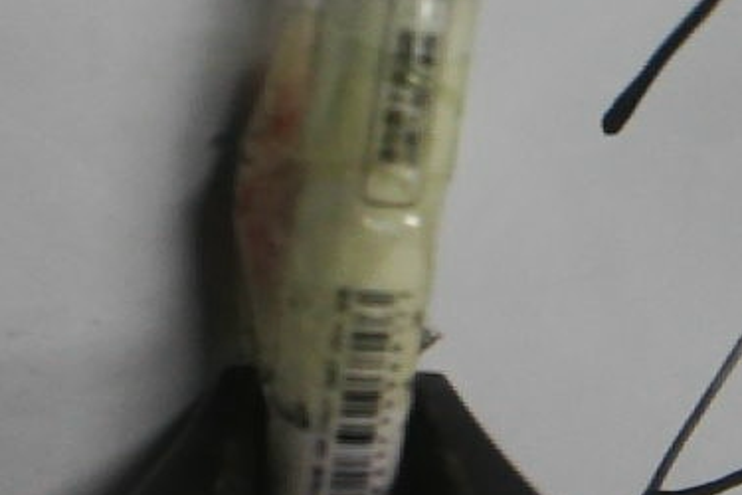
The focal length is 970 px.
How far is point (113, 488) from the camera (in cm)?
10.7
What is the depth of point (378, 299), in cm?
9.2
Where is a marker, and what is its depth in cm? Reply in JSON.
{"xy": [351, 145], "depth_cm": 9.1}
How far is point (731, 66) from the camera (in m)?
0.14
